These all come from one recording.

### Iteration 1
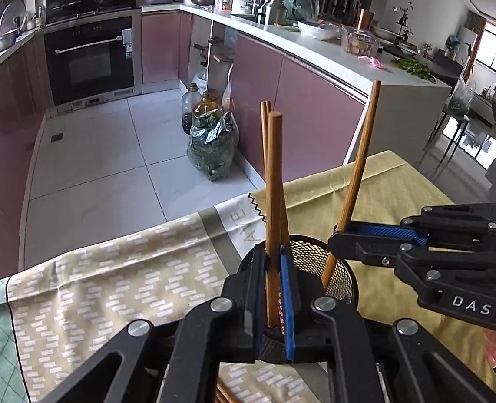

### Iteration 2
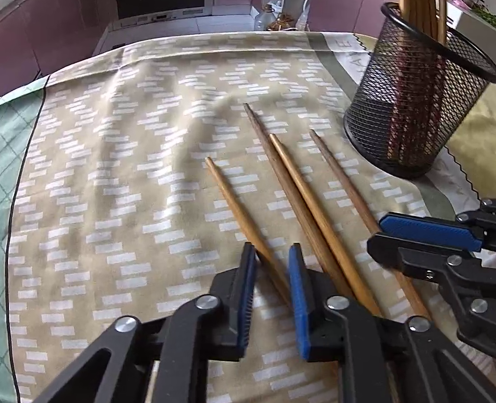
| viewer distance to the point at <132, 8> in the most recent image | 63 in |
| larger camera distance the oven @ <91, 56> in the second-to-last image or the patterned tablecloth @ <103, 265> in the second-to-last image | The oven |
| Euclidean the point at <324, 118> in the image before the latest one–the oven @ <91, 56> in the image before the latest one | 75 in |
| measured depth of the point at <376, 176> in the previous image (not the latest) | 17 in |
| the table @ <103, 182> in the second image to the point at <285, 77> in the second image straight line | 7 in |
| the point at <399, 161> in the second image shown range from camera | 6 in |
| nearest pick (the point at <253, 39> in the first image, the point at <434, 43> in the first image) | The point at <253, 39> in the first image |
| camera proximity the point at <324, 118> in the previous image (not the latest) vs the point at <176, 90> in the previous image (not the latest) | The point at <324, 118> in the previous image (not the latest) |
